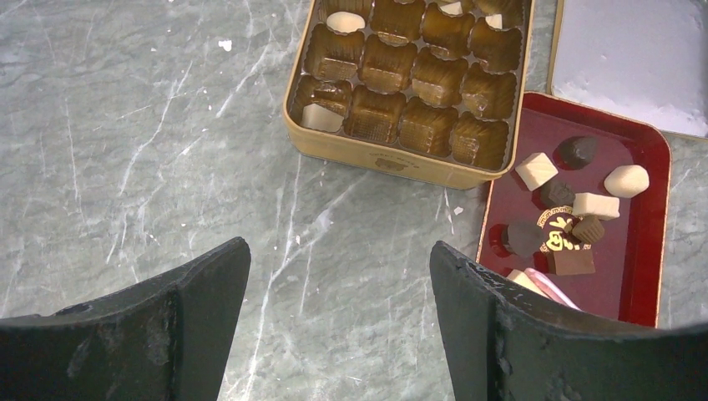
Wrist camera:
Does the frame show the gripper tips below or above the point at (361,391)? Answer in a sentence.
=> In the frame, the gripper tips are above the point at (361,391).
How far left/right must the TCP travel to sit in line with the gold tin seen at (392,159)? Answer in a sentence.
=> The lateral shift required before the jaws line up with the gold tin seen at (392,159) is 3.6 cm to the right.
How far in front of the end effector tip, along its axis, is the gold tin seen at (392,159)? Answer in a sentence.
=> Along the tool axis, the gold tin seen at (392,159) sits beyond the tool tip by 12.6 cm.
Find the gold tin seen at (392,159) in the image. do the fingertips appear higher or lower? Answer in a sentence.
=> In the image, the fingertips appear lower than the gold tin seen at (392,159).
